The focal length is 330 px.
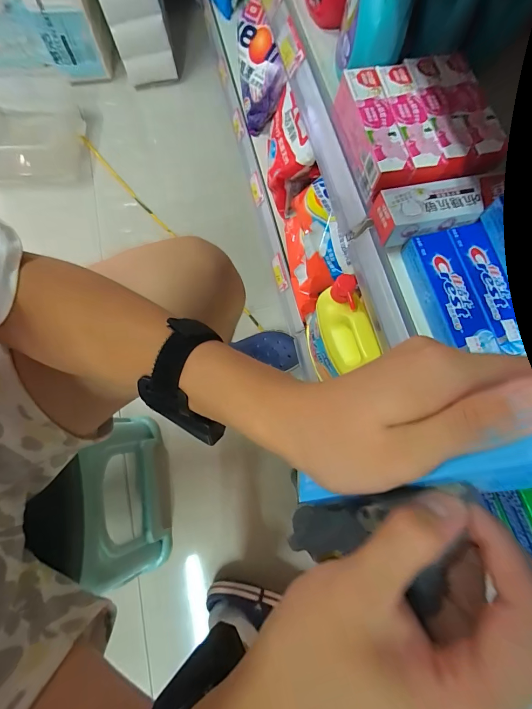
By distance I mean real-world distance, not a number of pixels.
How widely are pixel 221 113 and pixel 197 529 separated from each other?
1.38 m

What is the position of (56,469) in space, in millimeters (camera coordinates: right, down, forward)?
(-263, 145, 411)

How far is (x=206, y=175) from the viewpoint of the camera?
4.759 feet

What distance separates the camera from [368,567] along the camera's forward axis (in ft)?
0.46

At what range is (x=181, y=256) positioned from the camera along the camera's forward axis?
31.5cm

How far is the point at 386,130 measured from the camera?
34.8 cm

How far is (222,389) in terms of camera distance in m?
0.20

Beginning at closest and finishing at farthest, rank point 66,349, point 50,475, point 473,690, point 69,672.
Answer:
point 473,690
point 66,349
point 69,672
point 50,475

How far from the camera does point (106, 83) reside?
1.12m

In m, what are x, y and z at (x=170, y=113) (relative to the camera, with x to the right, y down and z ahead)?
(-0.358, -0.903, 1.223)

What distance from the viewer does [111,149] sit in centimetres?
132.2

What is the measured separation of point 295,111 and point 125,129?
951 millimetres

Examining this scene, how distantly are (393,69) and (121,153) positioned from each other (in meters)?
1.32

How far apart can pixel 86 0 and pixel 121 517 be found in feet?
4.51

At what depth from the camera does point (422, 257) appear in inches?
13.20

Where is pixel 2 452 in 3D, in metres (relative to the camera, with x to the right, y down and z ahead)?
(-0.275, 0.102, 0.342)

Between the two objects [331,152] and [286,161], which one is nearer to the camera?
[331,152]

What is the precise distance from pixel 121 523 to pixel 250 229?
101.4cm

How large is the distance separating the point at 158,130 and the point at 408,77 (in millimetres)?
1218

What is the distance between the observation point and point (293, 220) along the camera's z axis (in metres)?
0.70

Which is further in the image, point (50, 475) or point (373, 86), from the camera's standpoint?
point (50, 475)

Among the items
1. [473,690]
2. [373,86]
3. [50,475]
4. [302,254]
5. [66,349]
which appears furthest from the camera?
[302,254]

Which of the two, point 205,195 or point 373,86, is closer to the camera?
point 373,86
